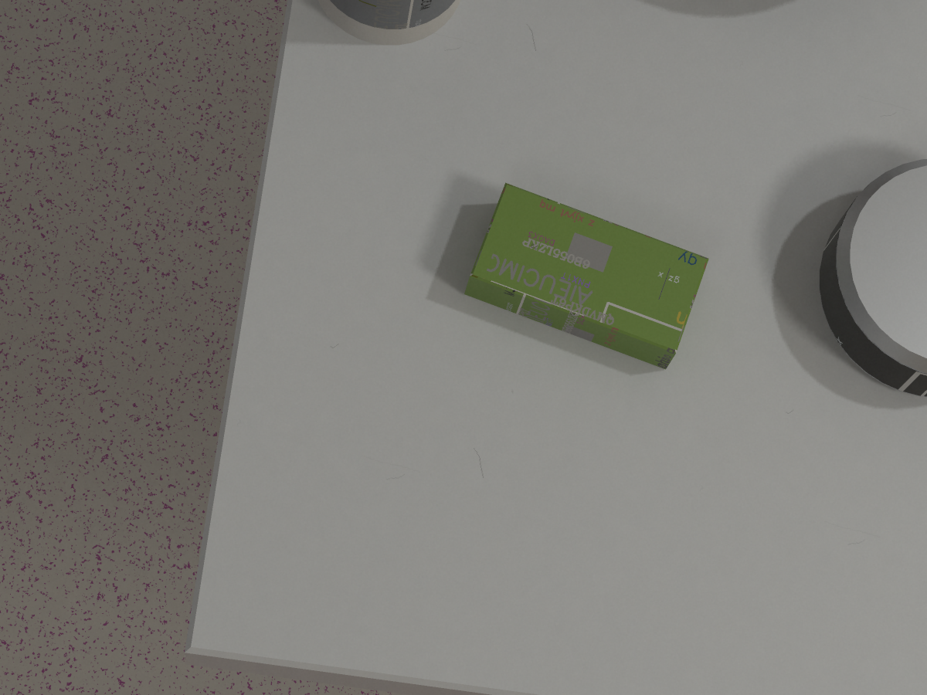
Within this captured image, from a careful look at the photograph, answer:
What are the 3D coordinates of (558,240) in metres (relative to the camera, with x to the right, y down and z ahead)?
(0.035, -0.039, 0.869)

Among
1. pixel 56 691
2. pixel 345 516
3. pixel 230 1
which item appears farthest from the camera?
pixel 230 1

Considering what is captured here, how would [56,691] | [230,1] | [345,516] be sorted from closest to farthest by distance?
[345,516]
[56,691]
[230,1]

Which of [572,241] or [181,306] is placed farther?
[181,306]

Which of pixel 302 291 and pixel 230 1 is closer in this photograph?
pixel 302 291

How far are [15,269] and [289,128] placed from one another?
96.8 cm

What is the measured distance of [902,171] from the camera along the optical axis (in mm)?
877

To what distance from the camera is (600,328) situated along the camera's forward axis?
2.838ft

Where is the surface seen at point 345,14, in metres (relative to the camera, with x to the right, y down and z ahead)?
(-0.044, -0.125, 0.895)

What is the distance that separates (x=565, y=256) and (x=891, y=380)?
0.424 feet

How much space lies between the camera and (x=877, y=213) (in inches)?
34.27

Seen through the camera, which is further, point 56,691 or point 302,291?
point 56,691

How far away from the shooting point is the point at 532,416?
87.3 cm

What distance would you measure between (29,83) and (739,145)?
3.485 feet

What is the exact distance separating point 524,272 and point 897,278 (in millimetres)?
135

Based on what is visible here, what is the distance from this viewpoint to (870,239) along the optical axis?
867mm

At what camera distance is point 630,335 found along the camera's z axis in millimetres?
862

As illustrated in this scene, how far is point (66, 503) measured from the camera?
1.774 metres

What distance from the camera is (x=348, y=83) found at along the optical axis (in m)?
0.903

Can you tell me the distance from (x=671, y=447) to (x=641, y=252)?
7.3cm

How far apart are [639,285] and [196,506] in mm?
964

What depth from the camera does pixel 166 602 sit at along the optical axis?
1.760 m

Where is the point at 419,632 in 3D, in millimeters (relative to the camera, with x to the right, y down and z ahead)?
(-15, 101, 846)
